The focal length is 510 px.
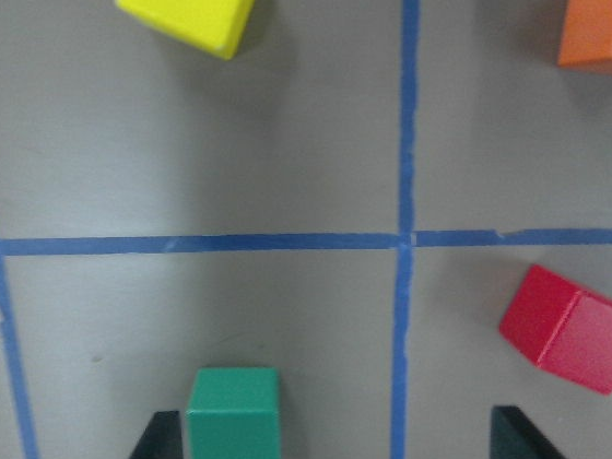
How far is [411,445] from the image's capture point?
361 millimetres

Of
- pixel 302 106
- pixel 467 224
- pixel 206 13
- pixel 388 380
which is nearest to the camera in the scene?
pixel 206 13

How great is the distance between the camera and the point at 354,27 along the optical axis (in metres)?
0.29

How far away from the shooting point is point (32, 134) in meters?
0.30

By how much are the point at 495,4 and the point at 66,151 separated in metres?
0.26

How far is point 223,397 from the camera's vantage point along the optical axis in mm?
298

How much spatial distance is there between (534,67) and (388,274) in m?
0.15

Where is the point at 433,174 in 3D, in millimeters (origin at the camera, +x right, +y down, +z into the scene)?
(78, -34, 315)

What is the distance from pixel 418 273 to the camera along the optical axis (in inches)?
12.99

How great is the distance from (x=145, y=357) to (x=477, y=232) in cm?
23.2

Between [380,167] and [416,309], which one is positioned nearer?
[380,167]

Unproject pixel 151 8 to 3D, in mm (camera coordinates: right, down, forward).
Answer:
(-70, -101, 231)

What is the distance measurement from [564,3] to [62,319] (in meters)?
0.36

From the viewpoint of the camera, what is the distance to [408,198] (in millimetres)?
317

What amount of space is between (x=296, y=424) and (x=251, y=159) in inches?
7.26

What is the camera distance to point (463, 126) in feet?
1.01

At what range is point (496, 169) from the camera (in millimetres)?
317

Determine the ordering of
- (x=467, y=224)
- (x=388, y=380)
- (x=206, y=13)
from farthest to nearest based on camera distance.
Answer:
1. (x=388, y=380)
2. (x=467, y=224)
3. (x=206, y=13)

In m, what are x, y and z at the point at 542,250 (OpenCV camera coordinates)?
(0.153, 0.014, 0.332)

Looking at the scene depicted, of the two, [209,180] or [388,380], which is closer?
[209,180]

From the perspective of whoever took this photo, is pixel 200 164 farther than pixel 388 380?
No

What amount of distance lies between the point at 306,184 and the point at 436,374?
0.524 ft

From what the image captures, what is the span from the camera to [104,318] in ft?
1.07
